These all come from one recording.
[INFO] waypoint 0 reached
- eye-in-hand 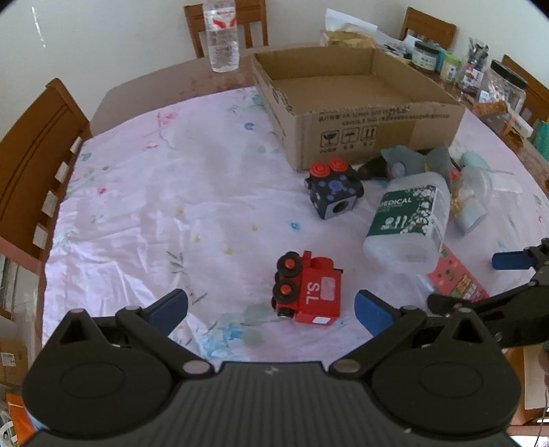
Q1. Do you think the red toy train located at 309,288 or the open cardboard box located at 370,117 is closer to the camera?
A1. the red toy train

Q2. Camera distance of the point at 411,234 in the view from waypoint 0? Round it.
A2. 16 cm

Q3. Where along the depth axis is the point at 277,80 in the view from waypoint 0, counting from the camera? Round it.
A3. 39 cm

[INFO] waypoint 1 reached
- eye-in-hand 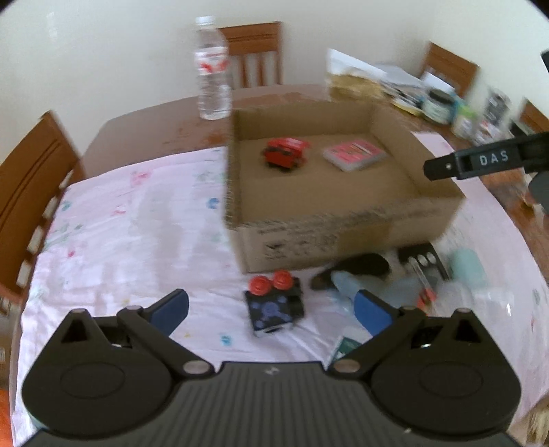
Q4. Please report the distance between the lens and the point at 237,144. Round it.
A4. 36 cm

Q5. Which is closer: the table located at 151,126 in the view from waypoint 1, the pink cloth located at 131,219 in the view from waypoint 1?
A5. the pink cloth

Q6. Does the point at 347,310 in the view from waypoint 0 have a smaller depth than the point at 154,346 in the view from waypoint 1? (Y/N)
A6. N

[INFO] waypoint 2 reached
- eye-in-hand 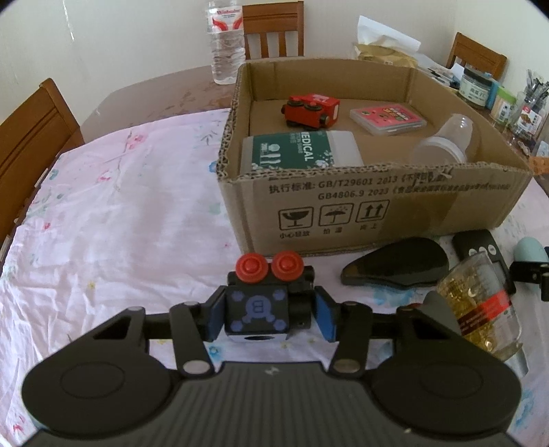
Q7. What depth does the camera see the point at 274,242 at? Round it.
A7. 16 cm

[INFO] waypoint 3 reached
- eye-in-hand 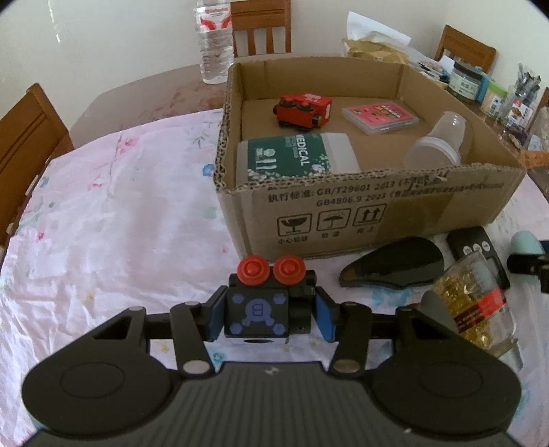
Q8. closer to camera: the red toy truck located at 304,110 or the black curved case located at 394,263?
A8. the black curved case

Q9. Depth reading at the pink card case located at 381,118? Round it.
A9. 25 cm

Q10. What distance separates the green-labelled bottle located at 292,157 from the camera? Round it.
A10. 16 cm

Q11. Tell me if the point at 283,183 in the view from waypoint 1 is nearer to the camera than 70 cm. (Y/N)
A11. Y

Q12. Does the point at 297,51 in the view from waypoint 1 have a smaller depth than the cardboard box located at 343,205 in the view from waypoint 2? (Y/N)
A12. N

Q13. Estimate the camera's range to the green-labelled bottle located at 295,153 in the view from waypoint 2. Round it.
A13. 16 cm

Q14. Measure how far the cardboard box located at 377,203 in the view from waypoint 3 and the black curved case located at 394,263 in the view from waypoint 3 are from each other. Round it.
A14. 5 cm

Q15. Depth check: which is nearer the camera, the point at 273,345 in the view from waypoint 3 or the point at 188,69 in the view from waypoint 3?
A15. the point at 273,345 in the view from waypoint 3

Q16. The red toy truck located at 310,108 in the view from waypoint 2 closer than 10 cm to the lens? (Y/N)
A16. N

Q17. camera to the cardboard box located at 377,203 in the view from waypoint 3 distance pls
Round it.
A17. 14 cm

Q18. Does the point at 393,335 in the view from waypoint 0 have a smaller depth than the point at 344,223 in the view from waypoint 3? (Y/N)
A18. Y

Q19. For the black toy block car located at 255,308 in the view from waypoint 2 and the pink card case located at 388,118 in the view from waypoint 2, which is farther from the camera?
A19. the pink card case

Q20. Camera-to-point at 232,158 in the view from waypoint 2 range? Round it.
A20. 14 cm

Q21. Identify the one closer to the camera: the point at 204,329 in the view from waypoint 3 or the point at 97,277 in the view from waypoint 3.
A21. the point at 204,329 in the view from waypoint 3

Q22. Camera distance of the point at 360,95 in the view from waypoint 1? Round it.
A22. 48 cm

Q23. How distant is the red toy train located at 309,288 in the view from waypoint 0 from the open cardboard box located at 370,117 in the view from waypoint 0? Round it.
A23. 18 cm

